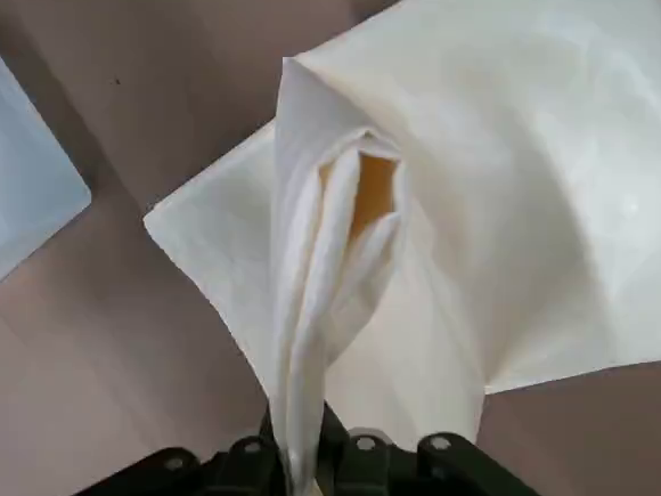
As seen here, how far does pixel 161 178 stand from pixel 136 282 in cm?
12.4

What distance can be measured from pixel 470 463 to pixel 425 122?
0.206 m

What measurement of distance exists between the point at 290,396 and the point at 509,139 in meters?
0.202

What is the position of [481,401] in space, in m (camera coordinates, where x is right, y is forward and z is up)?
(0.112, 0.327, -0.115)

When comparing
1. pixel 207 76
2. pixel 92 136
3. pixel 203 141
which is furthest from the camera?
pixel 92 136

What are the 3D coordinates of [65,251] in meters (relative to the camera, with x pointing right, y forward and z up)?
(-0.279, 0.462, -0.004)

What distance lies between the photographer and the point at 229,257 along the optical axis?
1.195 ft

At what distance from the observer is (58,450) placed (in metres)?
0.657

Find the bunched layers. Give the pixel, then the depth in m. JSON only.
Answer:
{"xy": [340, 250], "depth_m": 0.102}

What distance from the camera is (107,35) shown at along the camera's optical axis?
337mm

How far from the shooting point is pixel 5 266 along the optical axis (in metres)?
0.458

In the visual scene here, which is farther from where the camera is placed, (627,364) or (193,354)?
(193,354)

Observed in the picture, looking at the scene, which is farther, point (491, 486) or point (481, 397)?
point (481, 397)

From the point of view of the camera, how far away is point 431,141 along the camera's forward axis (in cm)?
26.3

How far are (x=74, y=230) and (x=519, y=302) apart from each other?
41.5cm

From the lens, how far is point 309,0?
270mm

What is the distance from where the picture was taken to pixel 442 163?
0.871 feet

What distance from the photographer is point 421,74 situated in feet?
0.823
